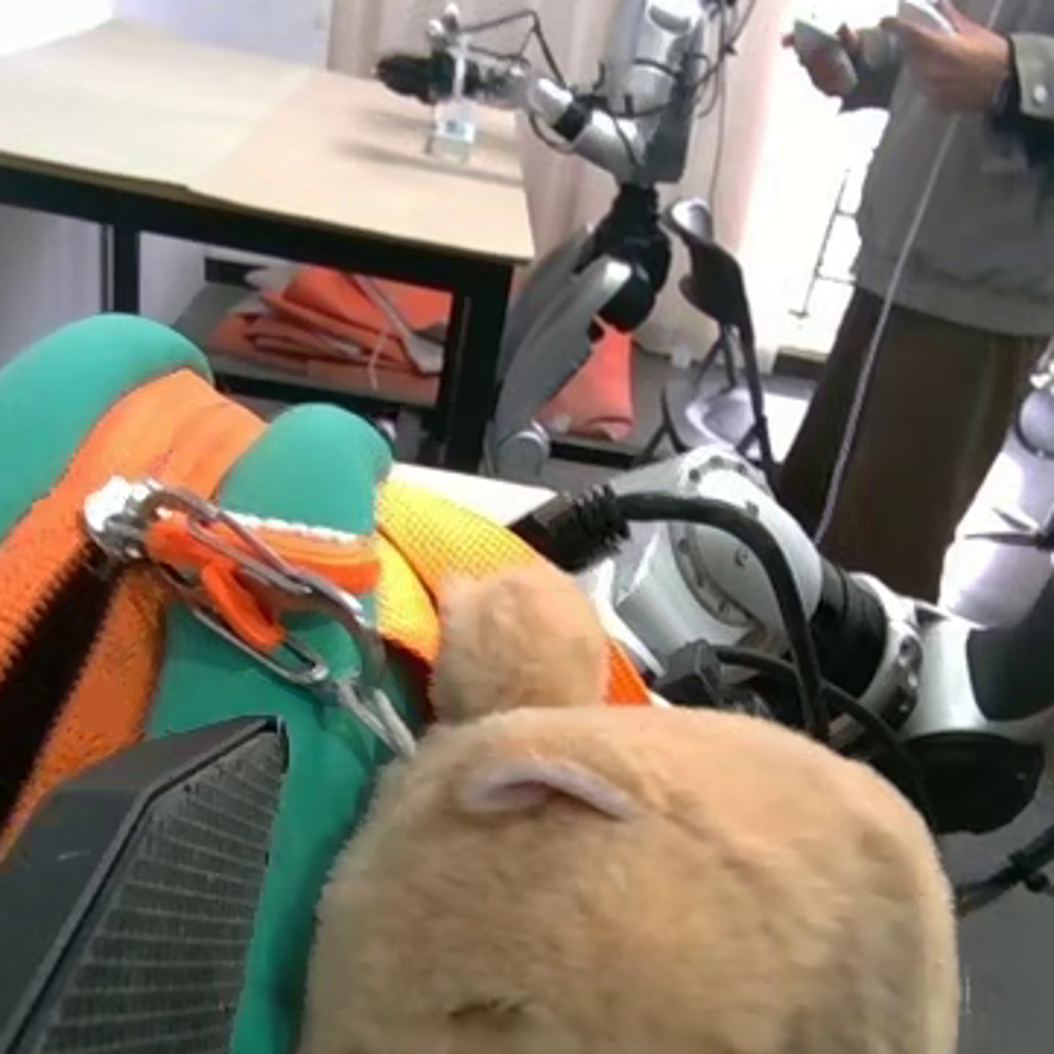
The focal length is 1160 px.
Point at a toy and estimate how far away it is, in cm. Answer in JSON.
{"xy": [629, 1043], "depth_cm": 10.8}
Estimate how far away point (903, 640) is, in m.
0.41
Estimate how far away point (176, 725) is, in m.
0.12
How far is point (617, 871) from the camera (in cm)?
11.4
